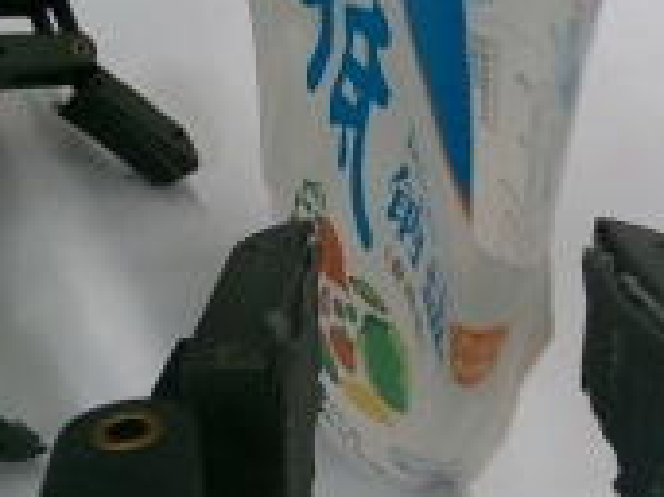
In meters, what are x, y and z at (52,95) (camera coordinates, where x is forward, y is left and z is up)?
(0.295, 0.095, 0.053)

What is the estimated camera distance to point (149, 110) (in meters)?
0.252

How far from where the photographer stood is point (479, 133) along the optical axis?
11.3 cm

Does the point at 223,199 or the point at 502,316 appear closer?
the point at 502,316

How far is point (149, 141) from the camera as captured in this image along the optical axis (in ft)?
0.834

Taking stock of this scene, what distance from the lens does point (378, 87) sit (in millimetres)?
128

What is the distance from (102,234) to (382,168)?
0.151 meters

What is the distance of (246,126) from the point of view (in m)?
0.283

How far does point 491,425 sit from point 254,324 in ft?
0.286

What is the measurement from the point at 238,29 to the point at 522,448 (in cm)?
17.7

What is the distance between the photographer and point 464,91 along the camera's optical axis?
4.39 inches

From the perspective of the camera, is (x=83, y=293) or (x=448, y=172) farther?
(x=83, y=293)

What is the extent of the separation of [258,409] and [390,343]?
0.081m

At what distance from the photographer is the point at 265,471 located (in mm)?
78

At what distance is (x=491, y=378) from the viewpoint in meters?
0.142

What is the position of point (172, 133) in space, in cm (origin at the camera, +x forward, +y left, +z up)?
(25.3, 4.7, 3.4)

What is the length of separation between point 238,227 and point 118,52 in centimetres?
8.9

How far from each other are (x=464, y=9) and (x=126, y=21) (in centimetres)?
23.1

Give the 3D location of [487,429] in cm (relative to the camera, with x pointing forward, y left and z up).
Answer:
(15.8, -3.0, -3.4)

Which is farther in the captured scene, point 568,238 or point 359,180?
point 568,238

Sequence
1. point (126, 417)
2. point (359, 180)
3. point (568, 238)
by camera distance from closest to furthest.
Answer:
point (126, 417)
point (359, 180)
point (568, 238)

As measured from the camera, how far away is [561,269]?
0.815 feet

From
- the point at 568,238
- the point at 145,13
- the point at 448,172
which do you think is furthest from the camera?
the point at 145,13
